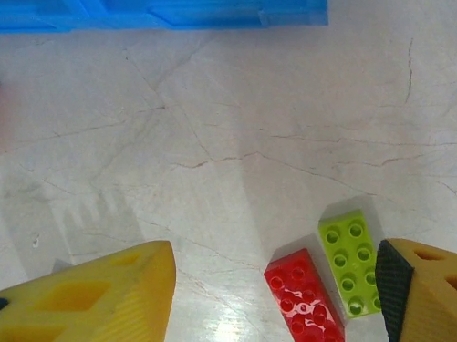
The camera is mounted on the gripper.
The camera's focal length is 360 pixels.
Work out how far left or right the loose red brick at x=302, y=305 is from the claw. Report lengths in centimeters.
right by 2.0cm
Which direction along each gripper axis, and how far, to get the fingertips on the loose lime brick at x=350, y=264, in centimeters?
right by 5.1cm, down by 11.5cm, forward by 10.3cm
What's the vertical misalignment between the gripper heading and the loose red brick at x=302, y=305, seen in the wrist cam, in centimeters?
down by 14.4cm
